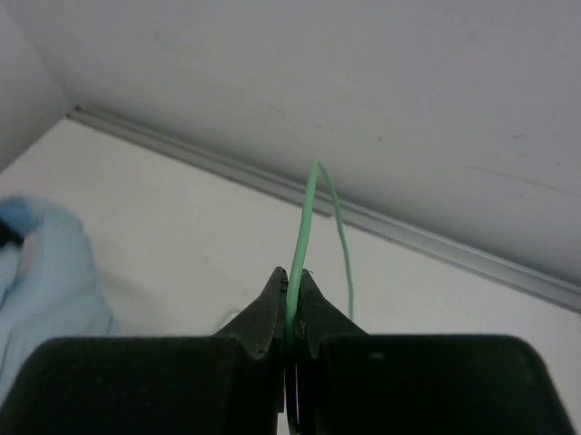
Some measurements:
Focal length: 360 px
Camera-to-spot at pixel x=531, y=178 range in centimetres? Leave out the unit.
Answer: 47.1
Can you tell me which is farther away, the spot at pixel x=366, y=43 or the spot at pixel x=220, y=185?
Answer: spot at pixel x=220, y=185
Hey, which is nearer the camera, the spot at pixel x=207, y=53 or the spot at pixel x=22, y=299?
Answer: spot at pixel x=22, y=299
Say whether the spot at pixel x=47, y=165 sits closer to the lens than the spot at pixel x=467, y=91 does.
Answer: No
